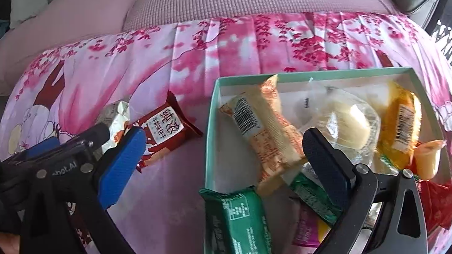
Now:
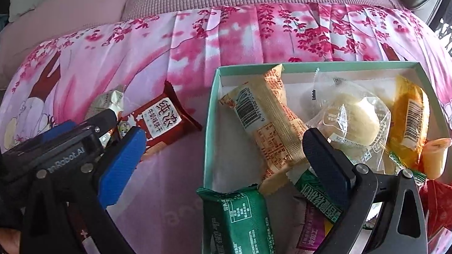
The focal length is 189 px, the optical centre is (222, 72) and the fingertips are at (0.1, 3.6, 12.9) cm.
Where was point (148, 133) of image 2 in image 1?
[153, 140]
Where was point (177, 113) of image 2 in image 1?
[180, 121]
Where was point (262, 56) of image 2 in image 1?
[259, 66]
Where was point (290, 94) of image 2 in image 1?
[284, 102]
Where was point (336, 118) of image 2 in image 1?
[326, 125]
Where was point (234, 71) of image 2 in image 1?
[232, 82]
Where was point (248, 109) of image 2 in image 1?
[245, 118]
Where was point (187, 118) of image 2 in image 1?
[189, 126]
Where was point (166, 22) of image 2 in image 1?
[167, 34]
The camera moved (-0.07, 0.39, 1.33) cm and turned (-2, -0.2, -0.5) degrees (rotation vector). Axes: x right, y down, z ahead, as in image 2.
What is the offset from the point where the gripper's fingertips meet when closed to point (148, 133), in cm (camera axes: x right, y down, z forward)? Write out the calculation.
Match in image 1: (153, 140)
Lens distortion: too large to triangulate
Depth by eye ≈ 15.1 cm
Right of the camera ≈ -6.5 cm
Down from the camera ≈ 5.3 cm
Offset = (right, down, depth) - fingertips = (-6.5, 5.3, 15.1) - (0.1, 3.6, 12.9) = (-6.6, 1.7, 2.2) cm
Between the fingers? no
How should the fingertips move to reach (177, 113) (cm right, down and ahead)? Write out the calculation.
Match in image 1: (180, 121)
Lens distortion: small
Corrected for the turn = (180, 121) rotated by (2, 0.2, 0.5) degrees = (181, 114)
Shift in x = 181 - 177 = 4 px, too small to triangulate
Depth by eye ≈ 15.9 cm
Right of the camera = (x - centre x) * depth / focal length = (177 - 222) * 15.9 / 189 = -3.8 cm
Down from the camera = (y - centre y) * depth / focal length = (113 - 72) * 15.9 / 189 = 3.4 cm
Offset = (right, down, depth) - fingertips = (-3.8, 3.4, 15.9) - (0.1, 3.6, 12.9) = (-3.9, -0.2, 3.0) cm
Between the fingers? no
